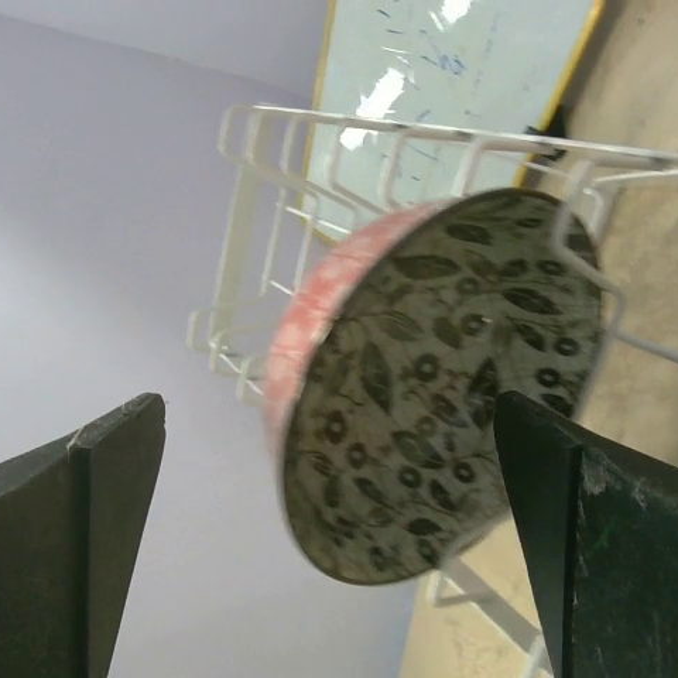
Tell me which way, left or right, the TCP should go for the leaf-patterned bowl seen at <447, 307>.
right
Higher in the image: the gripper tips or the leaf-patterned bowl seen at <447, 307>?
the leaf-patterned bowl seen at <447, 307>
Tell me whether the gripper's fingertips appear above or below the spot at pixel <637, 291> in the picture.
below
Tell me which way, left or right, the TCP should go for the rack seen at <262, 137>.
left
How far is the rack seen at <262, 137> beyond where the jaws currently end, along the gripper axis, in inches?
9.1
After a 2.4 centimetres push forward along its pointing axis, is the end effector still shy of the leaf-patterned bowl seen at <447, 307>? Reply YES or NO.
YES
